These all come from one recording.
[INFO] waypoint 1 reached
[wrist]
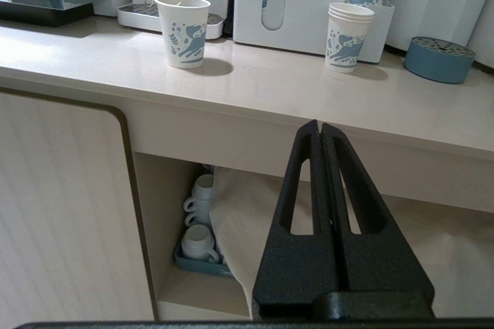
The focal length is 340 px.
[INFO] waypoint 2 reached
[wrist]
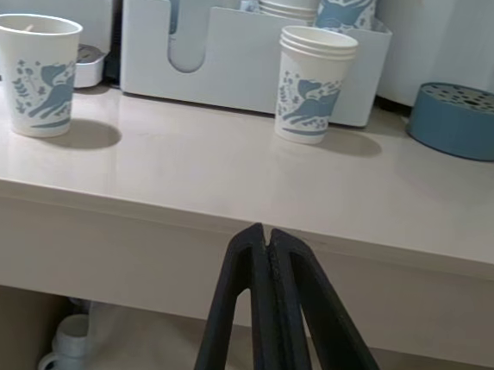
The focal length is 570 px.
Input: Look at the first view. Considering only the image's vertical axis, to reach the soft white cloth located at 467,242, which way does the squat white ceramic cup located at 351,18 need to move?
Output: Down
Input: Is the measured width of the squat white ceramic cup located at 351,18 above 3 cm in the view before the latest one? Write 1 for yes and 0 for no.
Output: 1
